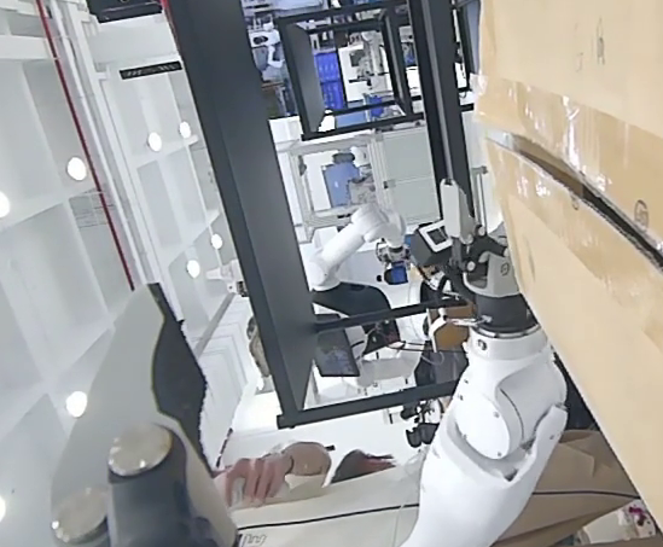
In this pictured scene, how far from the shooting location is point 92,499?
0.294 ft

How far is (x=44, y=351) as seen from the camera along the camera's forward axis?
16.222ft

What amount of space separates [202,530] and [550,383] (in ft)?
1.614

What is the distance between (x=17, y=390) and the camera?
15.495ft

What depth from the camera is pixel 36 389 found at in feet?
15.774

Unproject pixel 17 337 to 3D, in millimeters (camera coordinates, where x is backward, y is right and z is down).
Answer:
(-4790, -2176, 470)

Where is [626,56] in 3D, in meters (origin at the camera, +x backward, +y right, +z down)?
(-0.146, 0.079, -0.059)

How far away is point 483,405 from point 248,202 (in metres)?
0.467

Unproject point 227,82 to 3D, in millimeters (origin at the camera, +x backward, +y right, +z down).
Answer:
(-858, -147, -256)

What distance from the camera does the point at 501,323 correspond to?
0.511 m

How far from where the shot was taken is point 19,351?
478.8 centimetres

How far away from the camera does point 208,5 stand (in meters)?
0.824

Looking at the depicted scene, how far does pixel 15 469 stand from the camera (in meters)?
4.526

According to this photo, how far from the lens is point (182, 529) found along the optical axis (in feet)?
0.256
